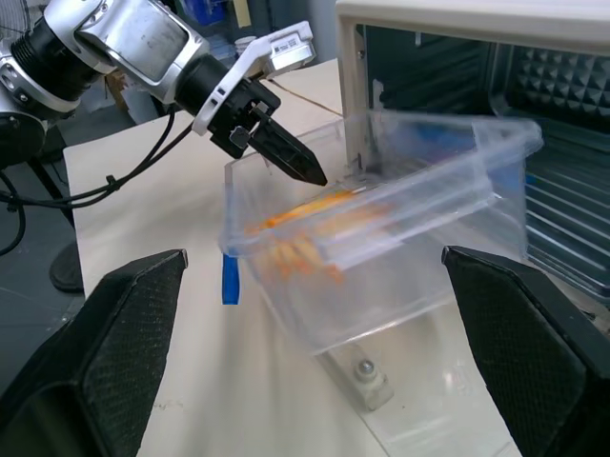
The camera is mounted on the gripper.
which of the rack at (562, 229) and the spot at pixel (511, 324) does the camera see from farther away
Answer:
The rack at (562, 229)
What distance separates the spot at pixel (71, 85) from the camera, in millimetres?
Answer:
Approximately 301 millimetres
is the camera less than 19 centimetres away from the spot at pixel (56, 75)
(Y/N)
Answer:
N
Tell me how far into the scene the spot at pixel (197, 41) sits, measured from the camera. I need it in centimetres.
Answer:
Approximately 28 centimetres
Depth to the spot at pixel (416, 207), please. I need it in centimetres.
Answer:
Approximately 17 centimetres
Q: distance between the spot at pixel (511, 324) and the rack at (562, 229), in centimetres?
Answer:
Approximately 25 centimetres
